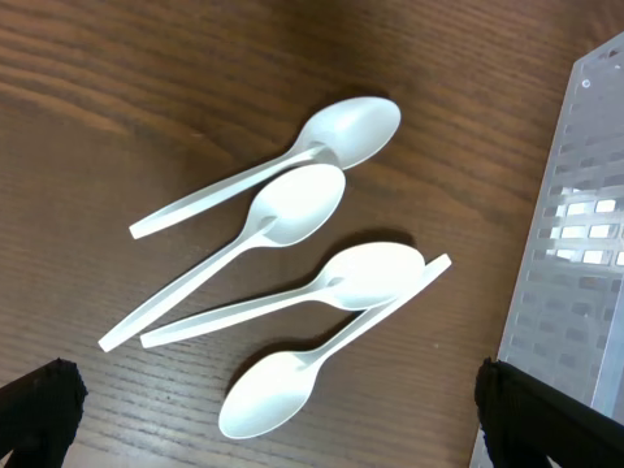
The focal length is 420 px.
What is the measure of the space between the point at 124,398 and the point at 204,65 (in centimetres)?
19.9

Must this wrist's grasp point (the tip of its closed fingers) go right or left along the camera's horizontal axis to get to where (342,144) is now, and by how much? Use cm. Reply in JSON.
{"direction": "right", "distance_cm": 2.7}

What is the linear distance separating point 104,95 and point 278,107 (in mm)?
101

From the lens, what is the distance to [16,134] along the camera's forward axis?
0.730ft

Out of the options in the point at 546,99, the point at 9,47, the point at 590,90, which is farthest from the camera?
the point at 546,99

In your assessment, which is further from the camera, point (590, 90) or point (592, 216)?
point (590, 90)

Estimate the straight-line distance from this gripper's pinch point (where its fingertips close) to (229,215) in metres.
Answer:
0.163

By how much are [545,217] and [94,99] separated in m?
0.279

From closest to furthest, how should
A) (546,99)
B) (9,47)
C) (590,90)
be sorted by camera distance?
1. (9,47)
2. (590,90)
3. (546,99)

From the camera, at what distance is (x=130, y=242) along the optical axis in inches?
9.23

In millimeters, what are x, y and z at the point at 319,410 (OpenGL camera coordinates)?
(4, -107, -256)

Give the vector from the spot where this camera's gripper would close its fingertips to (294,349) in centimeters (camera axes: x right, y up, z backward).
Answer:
(-0.1, -3.5, -15.9)

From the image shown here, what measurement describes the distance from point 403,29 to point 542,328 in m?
0.196

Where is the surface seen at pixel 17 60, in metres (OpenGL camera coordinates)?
(-0.166, 0.098, -0.223)

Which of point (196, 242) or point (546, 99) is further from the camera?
point (546, 99)

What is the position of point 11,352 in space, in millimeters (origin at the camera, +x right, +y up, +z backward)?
(-169, -67, -221)

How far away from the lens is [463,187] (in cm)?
27.6

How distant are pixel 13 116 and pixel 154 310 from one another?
13.5cm

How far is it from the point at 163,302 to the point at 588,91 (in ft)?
0.927

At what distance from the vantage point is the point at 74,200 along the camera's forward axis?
22.9cm

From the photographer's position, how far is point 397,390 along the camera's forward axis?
10.48 inches

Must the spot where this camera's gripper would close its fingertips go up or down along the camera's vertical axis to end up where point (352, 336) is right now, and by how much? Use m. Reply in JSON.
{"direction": "down", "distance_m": 0.027}

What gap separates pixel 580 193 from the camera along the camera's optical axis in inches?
9.74

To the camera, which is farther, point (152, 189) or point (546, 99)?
point (546, 99)

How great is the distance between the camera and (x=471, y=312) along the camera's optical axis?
0.276m

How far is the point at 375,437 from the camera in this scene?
263mm

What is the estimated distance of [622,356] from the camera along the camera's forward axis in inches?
7.63
